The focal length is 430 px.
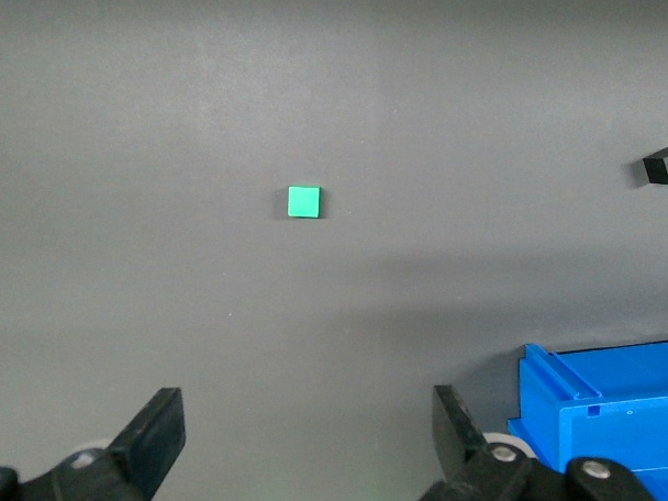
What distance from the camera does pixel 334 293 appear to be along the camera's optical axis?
573mm

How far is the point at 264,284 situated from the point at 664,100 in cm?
55.3

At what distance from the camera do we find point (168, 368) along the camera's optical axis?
0.595m

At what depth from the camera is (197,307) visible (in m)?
0.577

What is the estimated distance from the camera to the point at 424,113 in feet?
1.724

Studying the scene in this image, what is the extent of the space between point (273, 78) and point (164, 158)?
0.169 metres

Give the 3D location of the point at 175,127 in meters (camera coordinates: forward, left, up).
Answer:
(0.530, 0.198, 0.152)

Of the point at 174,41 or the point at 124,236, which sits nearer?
the point at 174,41

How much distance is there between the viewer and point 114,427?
2.014 feet

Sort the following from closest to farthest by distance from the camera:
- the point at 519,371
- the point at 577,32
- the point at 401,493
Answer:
the point at 577,32 → the point at 519,371 → the point at 401,493

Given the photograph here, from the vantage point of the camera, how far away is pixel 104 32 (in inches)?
20.00

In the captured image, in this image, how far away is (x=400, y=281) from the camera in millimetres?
569

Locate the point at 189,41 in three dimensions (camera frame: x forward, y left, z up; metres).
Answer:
(0.510, 0.173, 0.251)

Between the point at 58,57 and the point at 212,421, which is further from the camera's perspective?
the point at 212,421

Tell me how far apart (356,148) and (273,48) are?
0.155 metres

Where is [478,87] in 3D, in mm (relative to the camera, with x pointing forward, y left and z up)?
(519, -177, 200)

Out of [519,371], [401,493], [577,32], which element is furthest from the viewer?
[401,493]

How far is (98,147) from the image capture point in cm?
53.5

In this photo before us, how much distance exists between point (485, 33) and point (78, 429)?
0.766 metres

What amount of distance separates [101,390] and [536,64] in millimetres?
723

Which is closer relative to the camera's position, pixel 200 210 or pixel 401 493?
pixel 200 210

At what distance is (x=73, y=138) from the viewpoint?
533 millimetres

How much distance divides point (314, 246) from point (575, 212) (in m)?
0.342
